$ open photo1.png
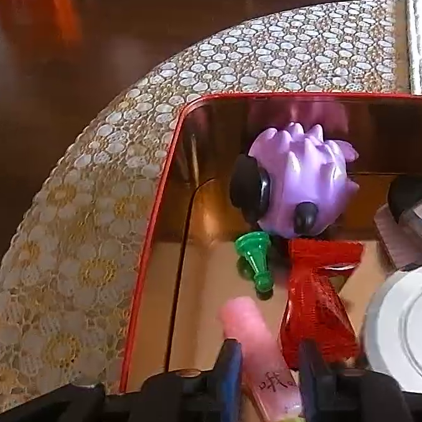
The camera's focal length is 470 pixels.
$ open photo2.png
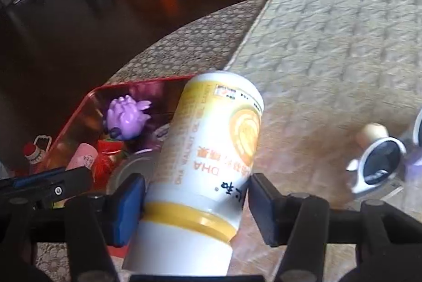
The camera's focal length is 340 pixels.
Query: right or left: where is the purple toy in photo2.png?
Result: Left.
